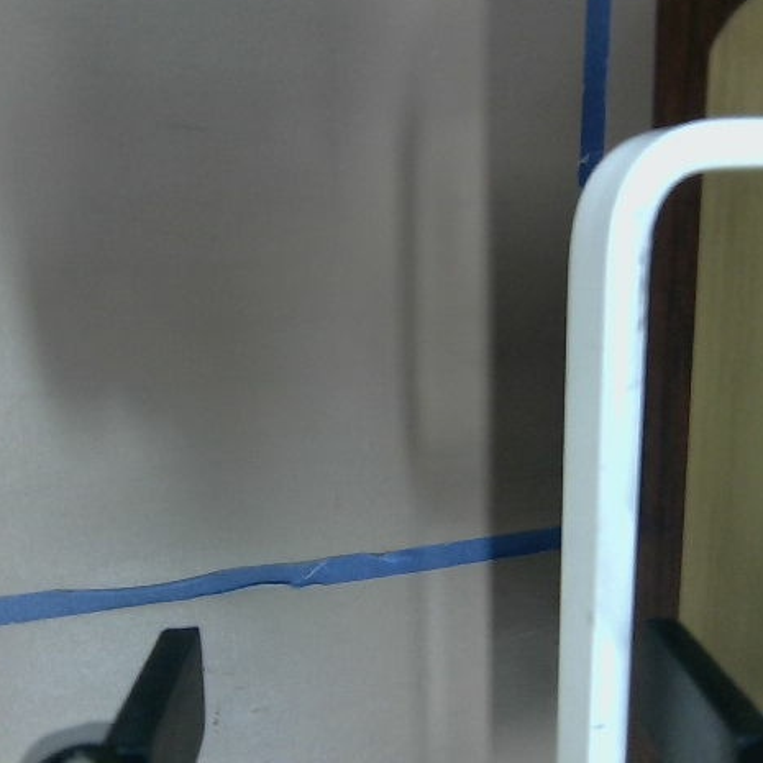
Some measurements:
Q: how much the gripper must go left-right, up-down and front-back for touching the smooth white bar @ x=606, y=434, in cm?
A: Right: 2.7cm, up: 5.2cm and back: 3.4cm
